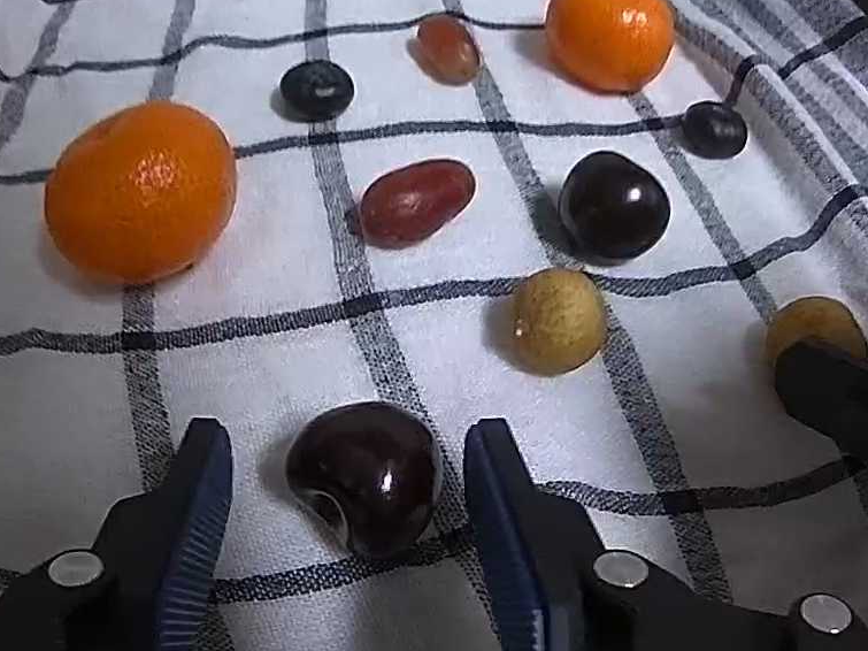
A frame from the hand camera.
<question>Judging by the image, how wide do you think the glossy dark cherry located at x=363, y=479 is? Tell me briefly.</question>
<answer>Somewhere near 1.1 inches.</answer>
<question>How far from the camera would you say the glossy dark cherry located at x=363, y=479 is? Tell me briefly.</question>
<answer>That's 4.6 inches.</answer>
